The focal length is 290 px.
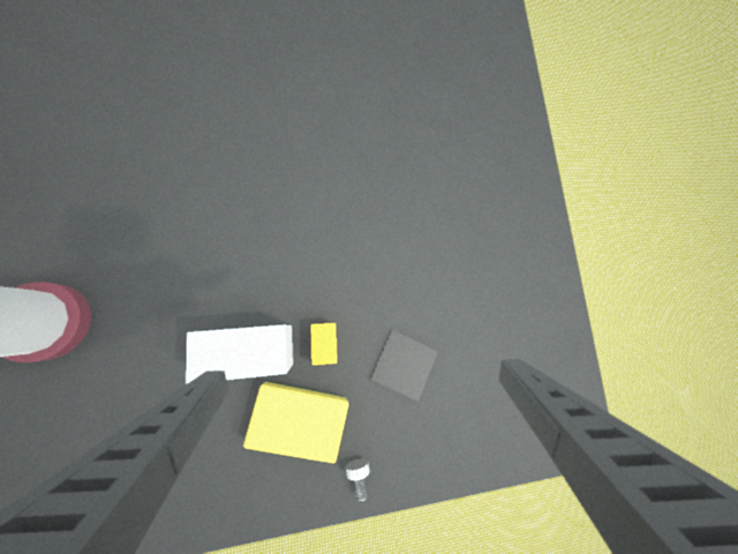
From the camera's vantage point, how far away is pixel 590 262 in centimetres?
156.6

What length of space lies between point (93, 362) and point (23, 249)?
16.4 cm

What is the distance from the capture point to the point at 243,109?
0.432 meters

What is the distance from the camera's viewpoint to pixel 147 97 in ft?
1.348

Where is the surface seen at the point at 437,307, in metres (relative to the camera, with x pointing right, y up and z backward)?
(0.102, -0.045, -0.431)

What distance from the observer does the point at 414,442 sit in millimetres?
394

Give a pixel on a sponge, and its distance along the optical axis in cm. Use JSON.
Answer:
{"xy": [296, 421], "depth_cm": 34.7}

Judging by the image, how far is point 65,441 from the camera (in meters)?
0.330

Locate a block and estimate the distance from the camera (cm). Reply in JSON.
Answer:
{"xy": [323, 344], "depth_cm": 36.1}

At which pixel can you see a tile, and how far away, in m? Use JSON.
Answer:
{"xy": [404, 365], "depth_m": 0.404}

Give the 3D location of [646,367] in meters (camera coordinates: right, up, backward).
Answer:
(1.442, -0.471, -1.515)

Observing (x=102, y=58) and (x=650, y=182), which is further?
(x=650, y=182)

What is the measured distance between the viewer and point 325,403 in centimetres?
35.6

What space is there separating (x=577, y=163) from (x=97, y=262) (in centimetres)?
210.2

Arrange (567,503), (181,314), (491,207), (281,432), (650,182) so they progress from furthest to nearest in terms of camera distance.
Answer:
1. (650,182)
2. (567,503)
3. (491,207)
4. (181,314)
5. (281,432)

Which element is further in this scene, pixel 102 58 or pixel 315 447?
pixel 102 58

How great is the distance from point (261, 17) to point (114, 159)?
0.314 metres

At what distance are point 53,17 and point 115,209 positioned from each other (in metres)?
0.297

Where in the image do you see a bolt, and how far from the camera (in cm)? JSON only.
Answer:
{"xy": [358, 473], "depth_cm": 34.9}

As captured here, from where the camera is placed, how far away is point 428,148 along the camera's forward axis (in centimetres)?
47.4

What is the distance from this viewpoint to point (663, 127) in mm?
1826
